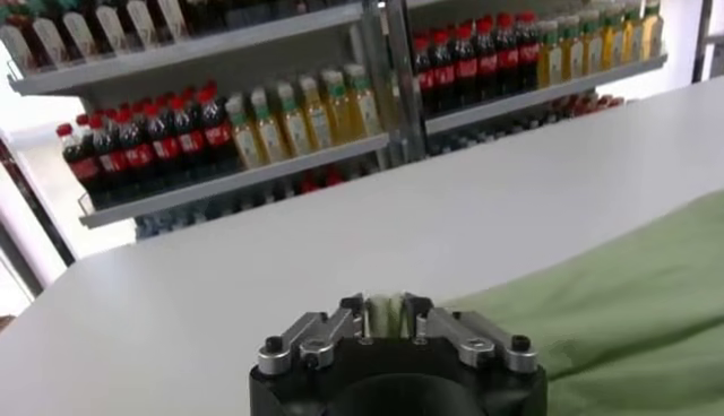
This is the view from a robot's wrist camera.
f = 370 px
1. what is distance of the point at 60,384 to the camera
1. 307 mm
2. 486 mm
1
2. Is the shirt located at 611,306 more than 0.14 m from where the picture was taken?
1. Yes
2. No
1
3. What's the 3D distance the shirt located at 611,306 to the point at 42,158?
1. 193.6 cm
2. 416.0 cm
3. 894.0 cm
1
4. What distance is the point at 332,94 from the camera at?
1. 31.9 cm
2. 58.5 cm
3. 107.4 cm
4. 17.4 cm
3
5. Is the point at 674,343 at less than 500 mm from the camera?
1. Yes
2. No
1
